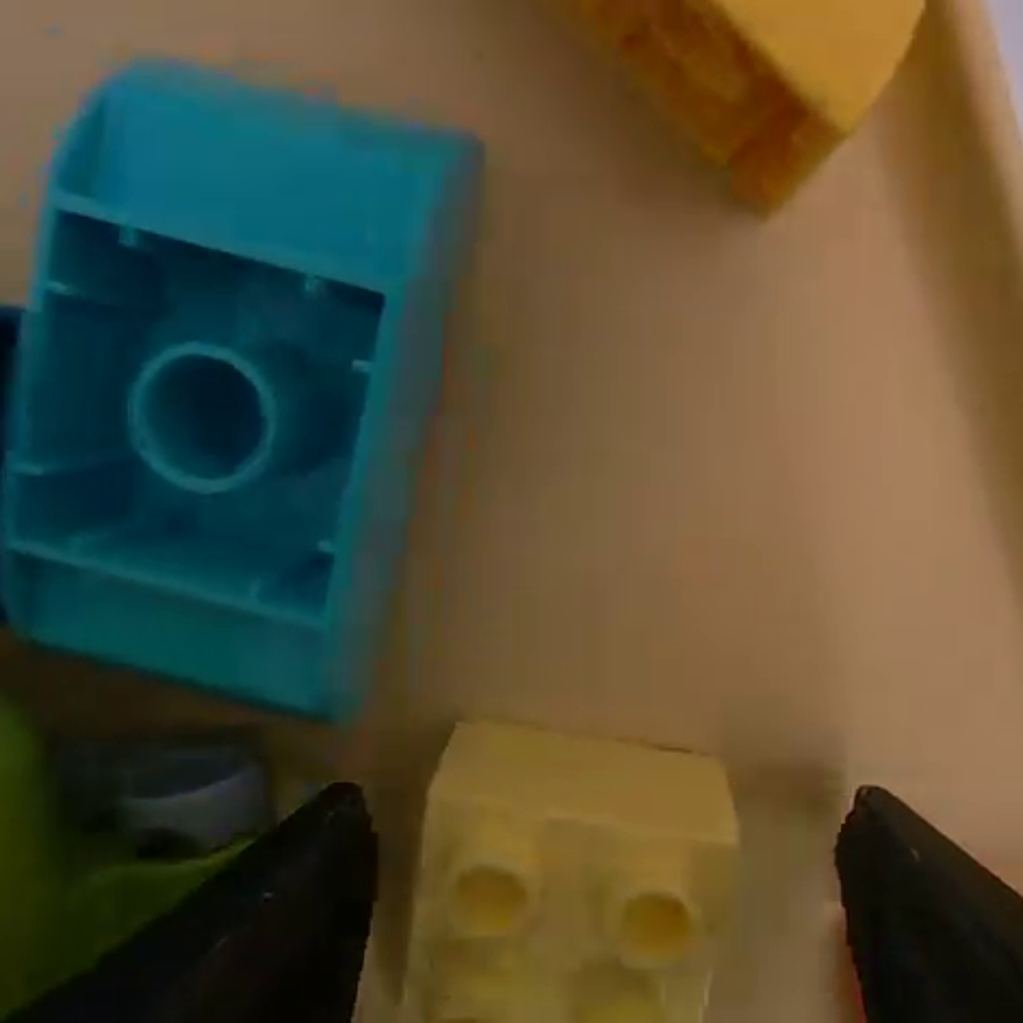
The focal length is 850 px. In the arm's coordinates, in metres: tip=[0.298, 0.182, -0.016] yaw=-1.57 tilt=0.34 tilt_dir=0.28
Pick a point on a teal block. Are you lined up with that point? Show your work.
Teal block: pixel (202, 412)
Going straight down, the gripper lands at: (603, 835)
Offset right in the picture ≈ -0.037 m
Offset up in the picture ≈ 0.047 m
Picture right, in the arm's axes = (cos(yaw), sin(yaw)) = (cos(-1.57), sin(-1.57)) = (0.001, -1.000)
Picture up, in the arm's axes = (-sin(yaw), cos(yaw)) = (1.000, 0.001)
Move = offset right · picture right + offset up · picture up = -0.037 · (0.001, -1.000) + 0.047 · (1.000, 0.001) = (0.047, 0.037) m
Target = tip + move = (0.298, 0.182) + (0.047, 0.037) = (0.345, 0.219) m
Length of the move = √(0.047² + 0.037²) = 0.060 m
Lined up (within 0.02 m)? 0.060 ≥ 0.02, so no
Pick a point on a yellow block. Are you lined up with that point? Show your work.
Yellow block: pixel (575, 876)
Going straight down, the gripper lands at: (603, 835)
Offset right in the picture ≈ -0.002 m
Offset up in the picture ≈ 0.001 m
Picture right, in the arm's axes = (cos(yaw), sin(yaw)) = (cos(-1.57), sin(-1.57)) = (0.001, -1.000)
Picture up, in the arm's axes = (-sin(yaw), cos(yaw)) = (1.000, 0.001)
Move = offset right · picture right + offset up · picture up = -0.002 · (0.001, -1.000) + 0.001 · (1.000, 0.001) = (0.001, 0.002) m
Target = tip + move = (0.298, 0.182) + (0.001, 0.002) = (0.299, 0.184) m
Length of the move = √(0.001² + 0.002²) = 0.002 m
Lined up (within 0.02 m)? 0.002 < 0.02, so yes
